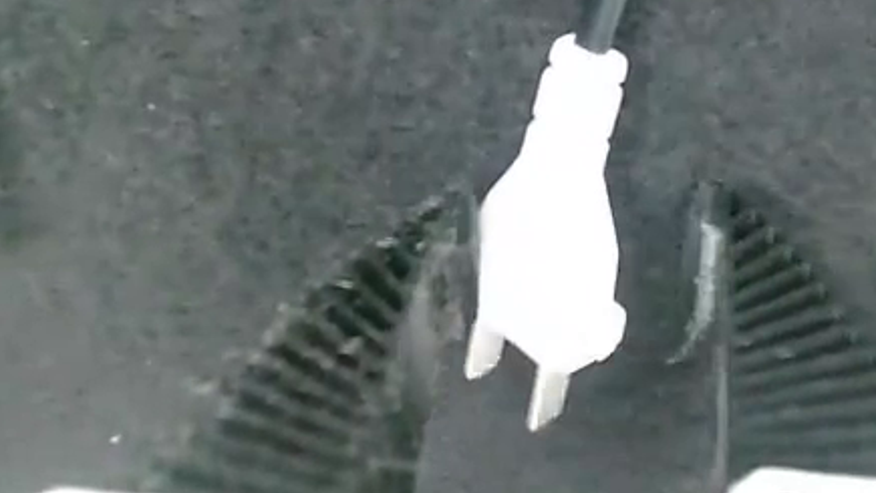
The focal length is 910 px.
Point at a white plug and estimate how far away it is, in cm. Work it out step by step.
Position in the image: (548, 236)
Edge pixels: (481, 225), (615, 238)
Span in pixels = sqrt((615 - 481)^2 + (238 - 225)^2) = 135 px
Actual span: about 1.8 cm
Distance = focal length * actual span / span in pixels = 910 * 1.8 / 135 = 12.1 cm
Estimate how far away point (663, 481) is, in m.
0.146
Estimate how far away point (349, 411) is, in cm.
9.1
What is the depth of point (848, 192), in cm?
12.1
